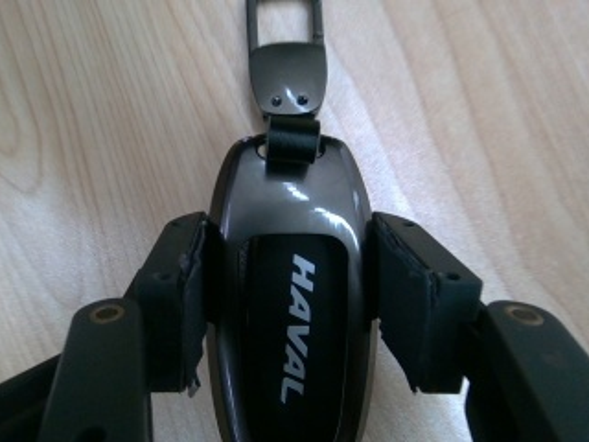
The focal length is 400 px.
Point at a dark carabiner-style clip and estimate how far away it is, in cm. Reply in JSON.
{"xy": [286, 67], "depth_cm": 10.6}
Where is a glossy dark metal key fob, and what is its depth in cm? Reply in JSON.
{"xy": [289, 336], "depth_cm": 8.5}
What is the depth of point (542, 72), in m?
0.11
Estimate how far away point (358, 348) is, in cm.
8.4
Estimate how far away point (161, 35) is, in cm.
11.8
